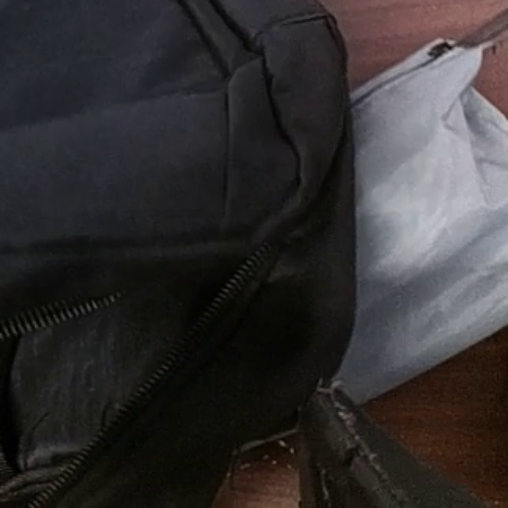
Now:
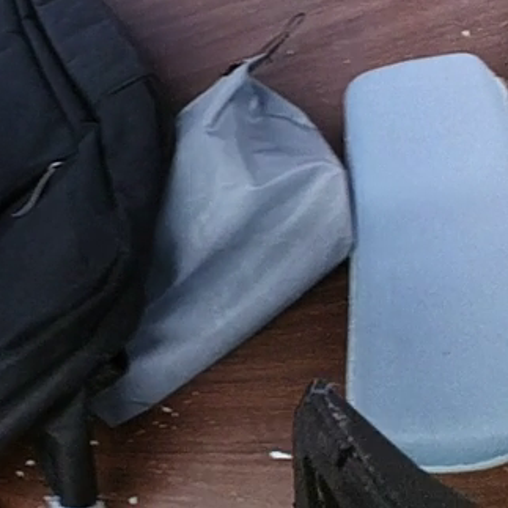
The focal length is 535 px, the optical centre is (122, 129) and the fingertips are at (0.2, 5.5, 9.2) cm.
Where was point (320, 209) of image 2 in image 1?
out of view
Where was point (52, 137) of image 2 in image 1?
[184, 63]
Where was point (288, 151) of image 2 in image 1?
[507, 167]
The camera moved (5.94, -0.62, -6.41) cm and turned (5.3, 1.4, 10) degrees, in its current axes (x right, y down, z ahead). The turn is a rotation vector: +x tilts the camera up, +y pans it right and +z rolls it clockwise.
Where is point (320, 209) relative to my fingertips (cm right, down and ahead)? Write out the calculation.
Match in image 1: out of view, so can't triangulate
Depth by eye ≈ 19.9 cm
Right of the camera ≈ 7.8 cm
Down from the camera ≈ 3.2 cm
Offset = (right, down, depth) - fingertips = (7.8, 3.2, 19.9) - (0.2, 5.5, 9.2) = (7.6, -2.3, 10.7) cm
If I closed now, would that point be between the fingertips? no
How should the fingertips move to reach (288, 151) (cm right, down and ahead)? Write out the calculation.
Match in image 1: (507, 167)
Lens distortion: too large to triangulate
Depth by eye ≈ 21.4 cm
Right of the camera ≈ 6.9 cm
Down from the camera ≈ 0.9 cm
Offset = (right, down, depth) - fingertips = (6.9, 0.9, 21.4) - (0.2, 5.5, 9.2) = (6.7, -4.6, 12.2) cm
If I closed now, would that point be between the fingertips? no
